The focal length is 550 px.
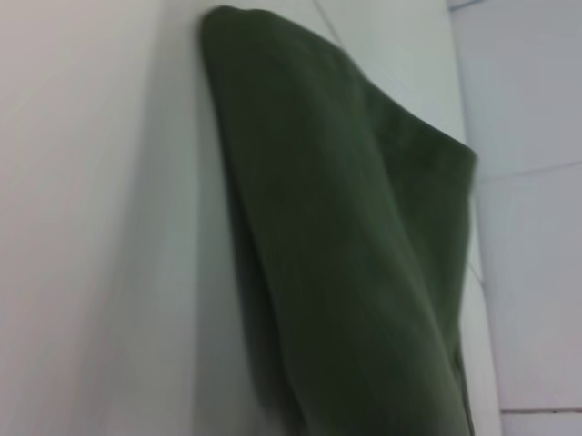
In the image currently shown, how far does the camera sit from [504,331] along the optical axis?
2.826ft

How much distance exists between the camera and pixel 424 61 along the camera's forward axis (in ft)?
2.442

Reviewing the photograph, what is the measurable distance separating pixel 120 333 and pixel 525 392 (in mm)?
791

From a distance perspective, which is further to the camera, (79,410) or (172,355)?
(172,355)

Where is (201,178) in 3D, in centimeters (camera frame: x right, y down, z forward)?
(-3.3, -1.7, 21.8)

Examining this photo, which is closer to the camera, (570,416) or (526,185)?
(570,416)

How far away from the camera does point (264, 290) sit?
0.815ft

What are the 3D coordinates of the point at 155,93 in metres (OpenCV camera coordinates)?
(-0.047, -0.047, 0.203)

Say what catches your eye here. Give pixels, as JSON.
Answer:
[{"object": "folded shirt", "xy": [346, 235]}]

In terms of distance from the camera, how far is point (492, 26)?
3.485 ft

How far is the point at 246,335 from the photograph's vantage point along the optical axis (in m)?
0.229

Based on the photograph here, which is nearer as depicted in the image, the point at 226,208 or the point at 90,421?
the point at 90,421

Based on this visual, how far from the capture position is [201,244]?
0.211 meters

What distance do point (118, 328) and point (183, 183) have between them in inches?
2.48

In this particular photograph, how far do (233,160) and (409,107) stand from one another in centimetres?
41.3

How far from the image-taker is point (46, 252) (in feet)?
0.494

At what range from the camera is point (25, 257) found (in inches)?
5.68

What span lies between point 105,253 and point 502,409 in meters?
0.800
